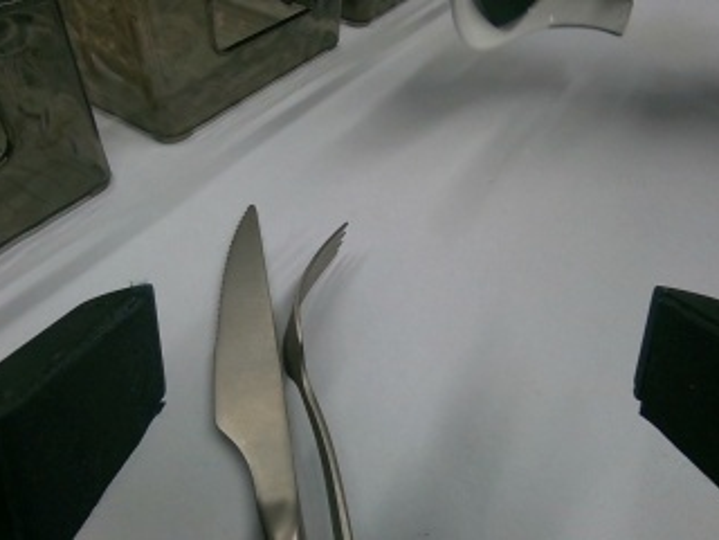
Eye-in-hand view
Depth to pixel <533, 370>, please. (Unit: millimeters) ~169 mm
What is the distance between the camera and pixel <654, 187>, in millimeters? ~248 mm
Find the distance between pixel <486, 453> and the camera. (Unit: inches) ~5.8 in
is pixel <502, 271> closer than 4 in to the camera no
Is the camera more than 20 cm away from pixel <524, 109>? yes
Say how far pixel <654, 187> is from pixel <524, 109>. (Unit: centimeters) ~8.5 cm
